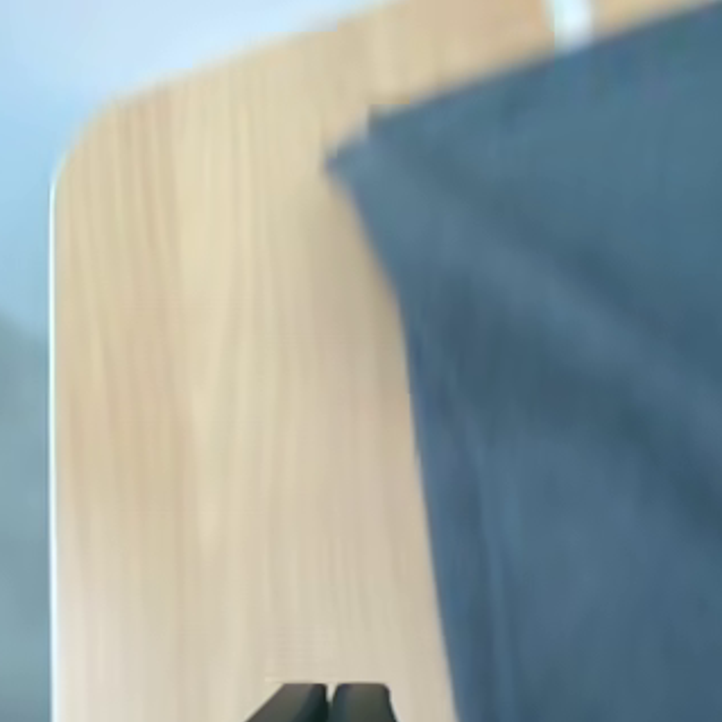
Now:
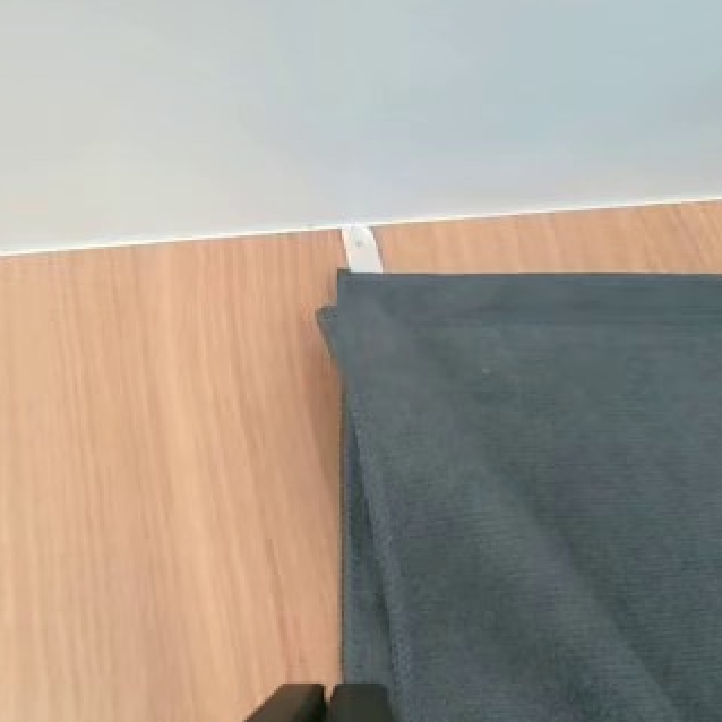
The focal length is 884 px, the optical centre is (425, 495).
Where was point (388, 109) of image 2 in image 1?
out of view
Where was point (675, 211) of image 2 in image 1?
out of view
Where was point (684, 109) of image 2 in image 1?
out of view
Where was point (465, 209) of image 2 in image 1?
out of view
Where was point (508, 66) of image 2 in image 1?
out of view
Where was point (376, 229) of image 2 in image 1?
out of view
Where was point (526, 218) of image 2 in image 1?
out of view
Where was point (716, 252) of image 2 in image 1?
out of view
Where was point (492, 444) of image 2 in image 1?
[682, 96]
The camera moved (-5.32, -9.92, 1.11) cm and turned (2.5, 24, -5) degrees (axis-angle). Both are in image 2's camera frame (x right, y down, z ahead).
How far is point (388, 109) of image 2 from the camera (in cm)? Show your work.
Same point in image 1: out of view, so can't triangulate
Depth by eye ≈ 26.7 cm
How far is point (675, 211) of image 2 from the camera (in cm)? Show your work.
Same point in image 1: out of view, so can't triangulate
Depth by eye ≈ 34.6 cm
